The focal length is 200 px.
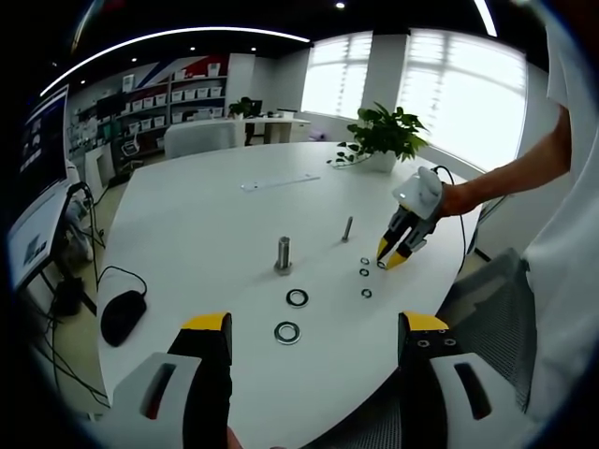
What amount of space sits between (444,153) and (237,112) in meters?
3.066

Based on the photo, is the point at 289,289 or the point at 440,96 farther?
the point at 440,96

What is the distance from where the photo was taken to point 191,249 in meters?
0.350

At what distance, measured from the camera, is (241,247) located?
14.94 inches

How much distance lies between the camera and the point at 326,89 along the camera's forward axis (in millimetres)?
3266

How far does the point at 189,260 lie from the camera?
0.325 metres

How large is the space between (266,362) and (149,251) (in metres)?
0.333

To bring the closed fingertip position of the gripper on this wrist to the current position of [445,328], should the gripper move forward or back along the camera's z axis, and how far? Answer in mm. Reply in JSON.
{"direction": "back", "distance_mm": 39}

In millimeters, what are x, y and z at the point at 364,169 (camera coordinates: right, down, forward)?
(271, -302, 951)

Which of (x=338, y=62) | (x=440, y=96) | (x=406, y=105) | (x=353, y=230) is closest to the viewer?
(x=353, y=230)

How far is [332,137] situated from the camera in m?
3.485

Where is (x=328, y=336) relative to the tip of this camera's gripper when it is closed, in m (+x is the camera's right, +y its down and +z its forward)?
(0.020, 0.094, 0.137)

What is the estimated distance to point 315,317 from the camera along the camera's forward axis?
27.6 cm

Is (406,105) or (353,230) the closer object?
(353,230)

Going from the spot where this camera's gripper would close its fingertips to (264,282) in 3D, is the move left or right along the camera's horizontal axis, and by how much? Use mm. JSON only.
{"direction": "left", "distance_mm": 83}

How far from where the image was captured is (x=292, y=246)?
15.89 inches

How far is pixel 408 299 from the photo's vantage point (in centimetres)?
31.8

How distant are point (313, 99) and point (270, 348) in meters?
4.491

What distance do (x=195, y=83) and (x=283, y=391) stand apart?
5.095 meters

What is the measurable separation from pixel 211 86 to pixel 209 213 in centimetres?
467.6

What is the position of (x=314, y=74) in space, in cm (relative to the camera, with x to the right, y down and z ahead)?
(5.8, -335.4, 333.0)

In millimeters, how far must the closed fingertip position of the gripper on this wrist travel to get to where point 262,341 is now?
165

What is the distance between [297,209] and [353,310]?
1.037ft

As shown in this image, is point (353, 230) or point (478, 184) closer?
point (478, 184)

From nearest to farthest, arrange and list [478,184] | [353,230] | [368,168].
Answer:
1. [478,184]
2. [353,230]
3. [368,168]

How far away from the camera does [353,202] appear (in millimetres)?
612

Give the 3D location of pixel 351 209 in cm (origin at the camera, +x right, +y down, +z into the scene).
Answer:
(11.8, -5.9, 57.3)
